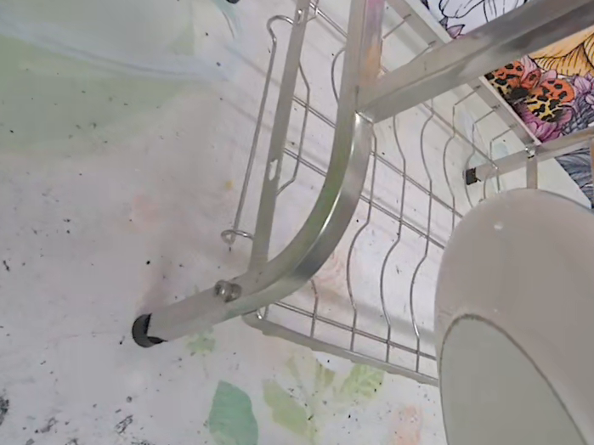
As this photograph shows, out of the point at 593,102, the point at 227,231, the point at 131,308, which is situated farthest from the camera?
the point at 593,102

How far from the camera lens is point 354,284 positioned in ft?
1.461

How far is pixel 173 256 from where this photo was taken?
1.152 ft

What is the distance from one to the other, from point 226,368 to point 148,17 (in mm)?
202

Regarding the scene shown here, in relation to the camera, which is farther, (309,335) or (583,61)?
(583,61)

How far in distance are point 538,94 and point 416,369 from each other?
45.2cm

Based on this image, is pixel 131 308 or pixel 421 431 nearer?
pixel 131 308

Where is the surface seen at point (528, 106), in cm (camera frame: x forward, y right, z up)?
(76.0, 32.8, 15.5)

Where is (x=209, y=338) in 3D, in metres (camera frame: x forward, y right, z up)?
(0.354, -0.046, -0.062)

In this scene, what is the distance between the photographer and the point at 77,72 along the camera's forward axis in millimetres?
339

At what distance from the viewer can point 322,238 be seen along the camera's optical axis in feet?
0.772

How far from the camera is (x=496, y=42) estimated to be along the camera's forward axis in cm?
19.8

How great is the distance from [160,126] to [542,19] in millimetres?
241

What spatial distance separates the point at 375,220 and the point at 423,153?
11.3cm

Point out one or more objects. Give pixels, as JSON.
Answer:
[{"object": "bare dish rack", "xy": [517, 14]}]

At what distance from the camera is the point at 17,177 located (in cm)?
30.8

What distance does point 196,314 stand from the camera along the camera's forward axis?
28.6 centimetres

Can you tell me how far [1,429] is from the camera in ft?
0.924
